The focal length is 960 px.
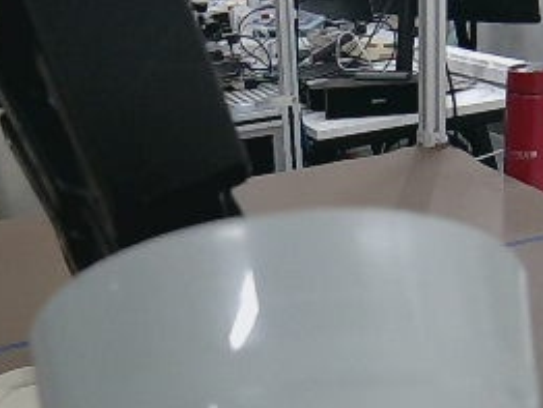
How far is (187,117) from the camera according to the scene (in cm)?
21.0

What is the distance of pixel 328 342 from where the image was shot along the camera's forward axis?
136 mm

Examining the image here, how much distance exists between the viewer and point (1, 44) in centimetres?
22.5

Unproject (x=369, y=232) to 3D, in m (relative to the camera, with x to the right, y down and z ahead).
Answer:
(0.015, 0.004, 0.143)

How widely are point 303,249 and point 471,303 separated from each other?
0.095ft

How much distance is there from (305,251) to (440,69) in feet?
4.137

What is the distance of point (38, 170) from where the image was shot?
0.823ft

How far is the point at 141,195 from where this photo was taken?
207 millimetres

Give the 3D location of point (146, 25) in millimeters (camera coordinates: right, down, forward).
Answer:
(-27, -37, 208)

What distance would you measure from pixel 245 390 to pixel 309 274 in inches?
0.76

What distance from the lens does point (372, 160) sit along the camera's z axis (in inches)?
54.37

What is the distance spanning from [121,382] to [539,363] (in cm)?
69.1

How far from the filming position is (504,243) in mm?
1043

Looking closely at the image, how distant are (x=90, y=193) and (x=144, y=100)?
26 millimetres

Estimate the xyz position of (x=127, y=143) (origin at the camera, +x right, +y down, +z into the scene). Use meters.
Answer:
(-0.031, -0.013, 0.206)

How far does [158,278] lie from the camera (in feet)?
0.459

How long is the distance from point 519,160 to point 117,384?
1241mm

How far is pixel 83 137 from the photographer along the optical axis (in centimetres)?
20.4
